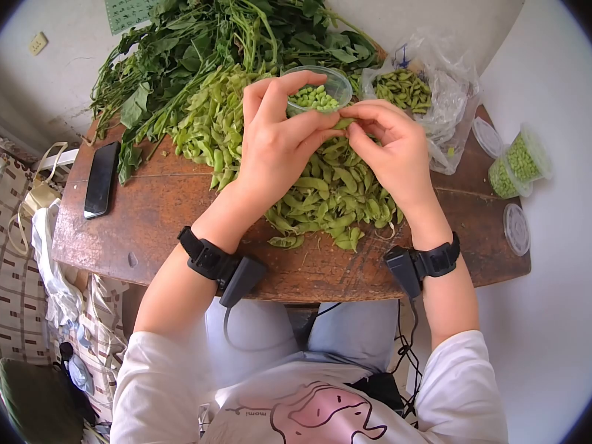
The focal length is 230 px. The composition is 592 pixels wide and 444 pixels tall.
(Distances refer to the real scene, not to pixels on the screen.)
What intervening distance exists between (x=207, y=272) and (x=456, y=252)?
11.37 inches

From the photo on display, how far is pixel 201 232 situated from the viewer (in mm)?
233

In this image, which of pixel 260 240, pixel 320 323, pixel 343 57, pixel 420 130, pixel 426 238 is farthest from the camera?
pixel 320 323

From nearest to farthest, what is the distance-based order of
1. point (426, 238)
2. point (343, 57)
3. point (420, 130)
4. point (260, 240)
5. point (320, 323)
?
point (420, 130)
point (426, 238)
point (260, 240)
point (343, 57)
point (320, 323)

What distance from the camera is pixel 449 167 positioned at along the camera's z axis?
1.017 feet

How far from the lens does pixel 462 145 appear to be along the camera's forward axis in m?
0.34

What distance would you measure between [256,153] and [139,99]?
33.9cm

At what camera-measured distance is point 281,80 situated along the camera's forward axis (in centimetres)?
16.5

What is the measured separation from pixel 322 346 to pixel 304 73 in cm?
50.4

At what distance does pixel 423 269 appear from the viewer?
0.25 meters

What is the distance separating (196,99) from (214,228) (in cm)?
24.1

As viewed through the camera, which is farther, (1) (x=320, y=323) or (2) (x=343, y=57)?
(1) (x=320, y=323)

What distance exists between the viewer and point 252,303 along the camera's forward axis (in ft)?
1.57

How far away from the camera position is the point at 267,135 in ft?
0.61

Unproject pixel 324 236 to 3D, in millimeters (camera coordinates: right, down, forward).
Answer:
(39, 20, 305)

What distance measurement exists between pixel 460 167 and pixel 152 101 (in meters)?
0.64

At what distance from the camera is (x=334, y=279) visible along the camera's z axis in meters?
0.29

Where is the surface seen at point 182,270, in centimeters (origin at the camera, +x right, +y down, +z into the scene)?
(-12.4, 5.3, 22.2)

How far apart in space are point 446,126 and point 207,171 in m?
0.45

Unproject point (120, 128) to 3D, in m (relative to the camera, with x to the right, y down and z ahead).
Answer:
(-0.390, -0.210, 0.363)

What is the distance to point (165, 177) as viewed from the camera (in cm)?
32.1

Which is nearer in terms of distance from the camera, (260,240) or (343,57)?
(260,240)
